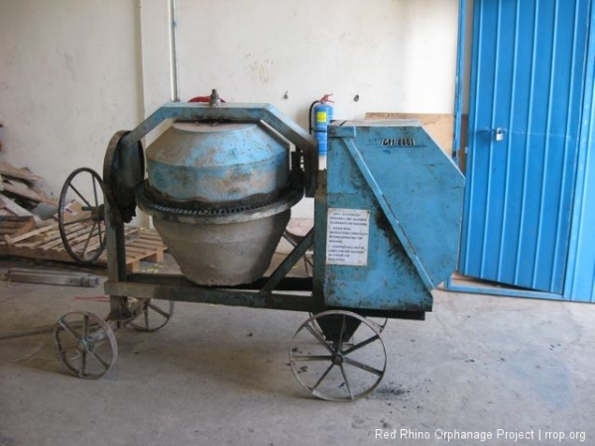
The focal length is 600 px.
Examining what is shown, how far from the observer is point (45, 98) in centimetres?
628

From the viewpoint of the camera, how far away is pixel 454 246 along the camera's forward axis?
9.98ft

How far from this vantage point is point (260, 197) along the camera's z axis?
3234 millimetres

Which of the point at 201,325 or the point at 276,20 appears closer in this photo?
the point at 201,325

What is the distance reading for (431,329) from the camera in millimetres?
4164

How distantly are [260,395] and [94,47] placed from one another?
13.5 ft

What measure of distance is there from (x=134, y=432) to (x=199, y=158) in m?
1.43

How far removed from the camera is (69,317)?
4.31 meters

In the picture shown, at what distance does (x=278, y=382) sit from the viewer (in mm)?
3512

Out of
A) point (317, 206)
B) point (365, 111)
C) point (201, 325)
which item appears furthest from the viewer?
point (365, 111)

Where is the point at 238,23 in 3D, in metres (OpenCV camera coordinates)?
(-0.52, -1.78, 5.34)

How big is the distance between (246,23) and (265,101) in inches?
27.5

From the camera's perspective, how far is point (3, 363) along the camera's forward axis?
145 inches

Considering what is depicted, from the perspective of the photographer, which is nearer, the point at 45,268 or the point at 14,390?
the point at 14,390

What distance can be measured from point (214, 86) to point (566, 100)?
299cm

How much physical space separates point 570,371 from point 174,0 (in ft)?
14.5

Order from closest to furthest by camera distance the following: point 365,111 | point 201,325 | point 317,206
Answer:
point 317,206 < point 201,325 < point 365,111

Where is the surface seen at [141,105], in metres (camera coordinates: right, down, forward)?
(-1.52, -1.15, 5.87)

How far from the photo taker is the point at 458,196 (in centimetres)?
296

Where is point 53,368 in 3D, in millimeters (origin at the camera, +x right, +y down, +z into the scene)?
(-1485, 883, 3652)

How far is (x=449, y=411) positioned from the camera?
126 inches

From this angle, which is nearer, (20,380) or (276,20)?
(20,380)

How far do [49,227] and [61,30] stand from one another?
1.99 metres
